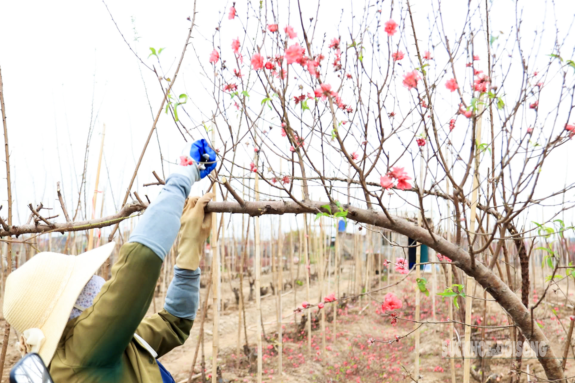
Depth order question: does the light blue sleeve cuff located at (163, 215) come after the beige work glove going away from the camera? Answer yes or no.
no
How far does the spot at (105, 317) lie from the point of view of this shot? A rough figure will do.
1.2 m
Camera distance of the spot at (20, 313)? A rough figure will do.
1.3 m
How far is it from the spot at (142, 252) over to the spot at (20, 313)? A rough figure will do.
0.3 m
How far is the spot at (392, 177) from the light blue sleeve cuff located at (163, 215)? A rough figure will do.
0.6 m
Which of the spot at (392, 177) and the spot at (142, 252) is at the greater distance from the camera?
the spot at (392, 177)
